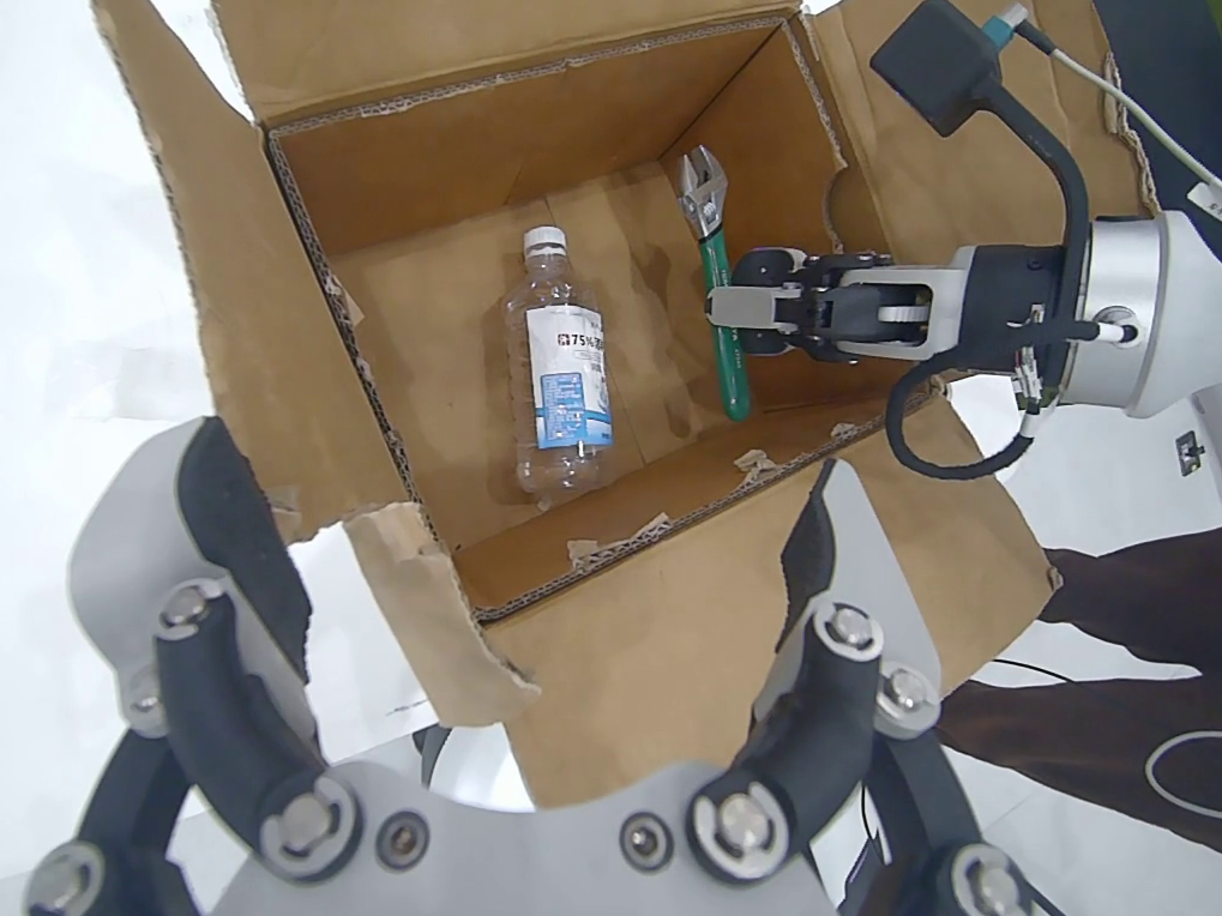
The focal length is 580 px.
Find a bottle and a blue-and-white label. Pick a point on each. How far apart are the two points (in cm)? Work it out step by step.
Bottle: at (554, 327), depth ~ 36.8 cm
Blue-and-white label: at (570, 385), depth ~ 36.4 cm
Difference in the image plane ~ 3.8 cm
Depth difference = 36.8 - 36.4 = 0.4 cm
Distance = sqrt(difference in the image plane**2 + depth difference**2) = sqrt(3.8**2 + 0.4**2) = 3.8 cm
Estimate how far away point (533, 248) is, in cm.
40.1
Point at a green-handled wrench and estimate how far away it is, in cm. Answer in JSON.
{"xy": [703, 182], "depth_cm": 33.3}
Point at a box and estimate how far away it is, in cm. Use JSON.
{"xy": [485, 16], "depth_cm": 24.6}
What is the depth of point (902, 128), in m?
0.299
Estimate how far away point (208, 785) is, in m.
0.063
